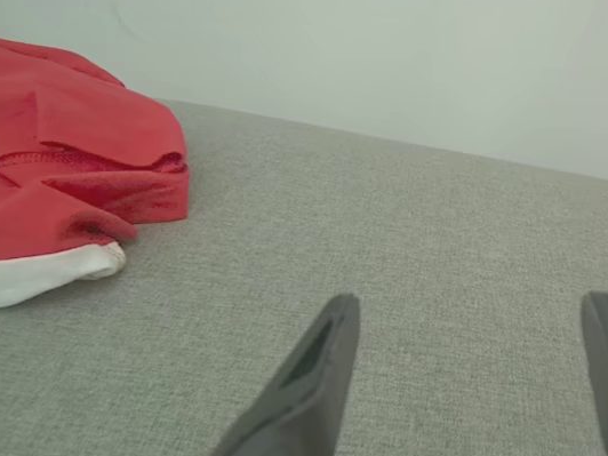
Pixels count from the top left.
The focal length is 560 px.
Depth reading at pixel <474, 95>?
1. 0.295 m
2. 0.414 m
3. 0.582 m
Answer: 3
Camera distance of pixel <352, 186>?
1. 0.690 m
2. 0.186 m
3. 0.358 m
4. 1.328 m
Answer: 3
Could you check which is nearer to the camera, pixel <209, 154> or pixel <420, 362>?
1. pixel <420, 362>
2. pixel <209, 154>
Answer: 1
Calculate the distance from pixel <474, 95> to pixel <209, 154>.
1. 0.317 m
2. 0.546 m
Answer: 1
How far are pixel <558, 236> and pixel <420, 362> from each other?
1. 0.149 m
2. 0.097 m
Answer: 1
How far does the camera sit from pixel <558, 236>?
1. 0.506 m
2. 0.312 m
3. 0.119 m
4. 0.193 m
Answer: 2
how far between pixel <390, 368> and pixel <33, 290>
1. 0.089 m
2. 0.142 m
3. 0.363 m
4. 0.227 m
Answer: 2
